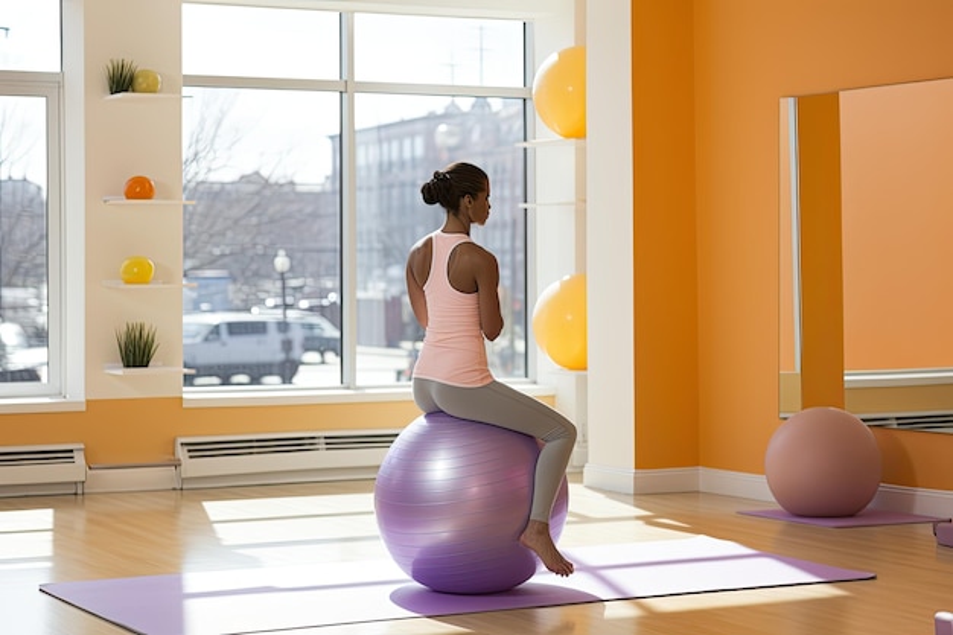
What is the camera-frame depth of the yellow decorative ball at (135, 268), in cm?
780.9
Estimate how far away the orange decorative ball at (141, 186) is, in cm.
780.9
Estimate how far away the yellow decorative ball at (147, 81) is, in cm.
785.2
